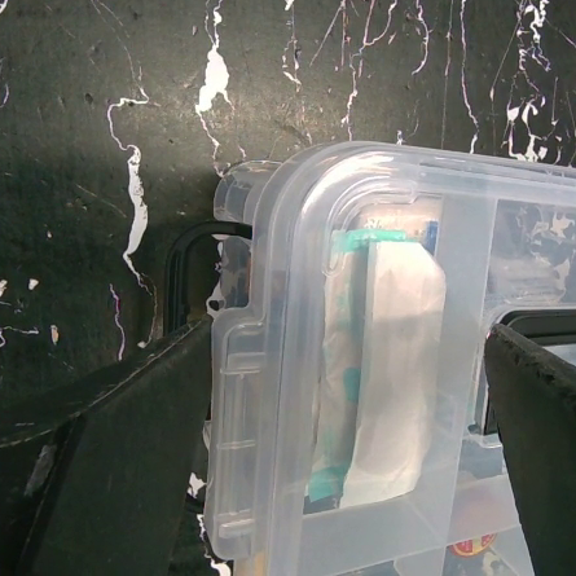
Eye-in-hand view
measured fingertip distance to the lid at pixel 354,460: 0.04 metres.
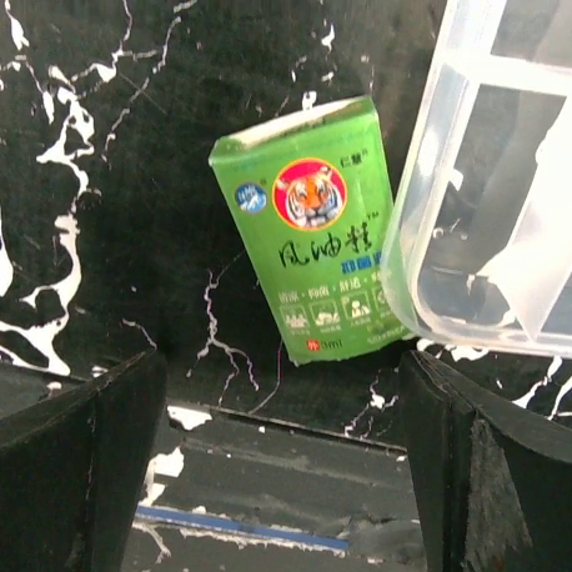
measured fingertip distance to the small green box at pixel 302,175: 0.07 metres.
